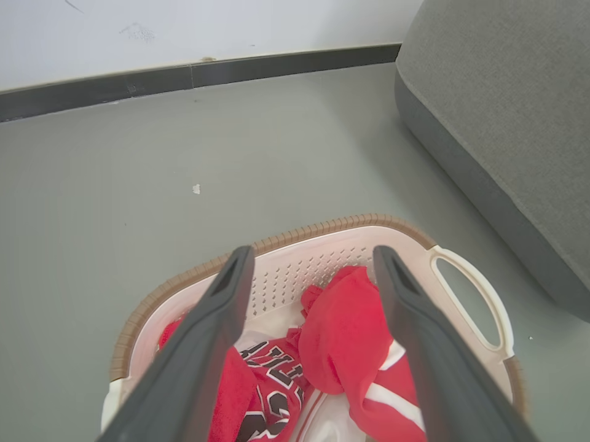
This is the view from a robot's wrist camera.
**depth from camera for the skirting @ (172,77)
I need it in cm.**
54.1

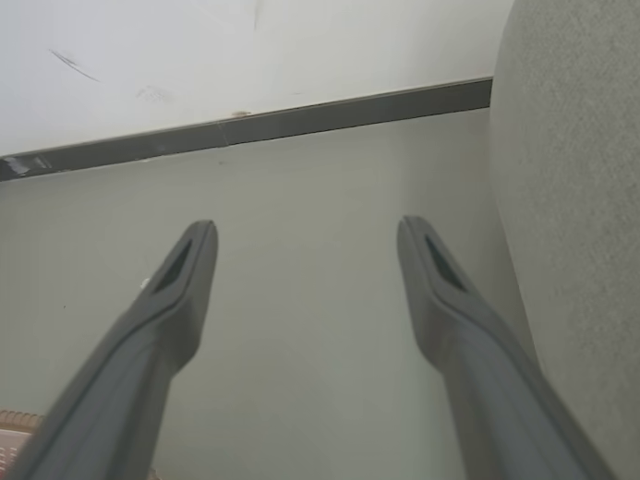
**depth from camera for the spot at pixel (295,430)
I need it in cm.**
40.9

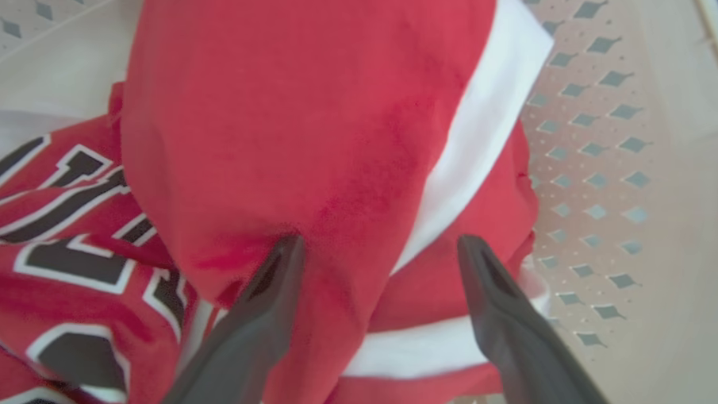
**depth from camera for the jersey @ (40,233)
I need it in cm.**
11.5

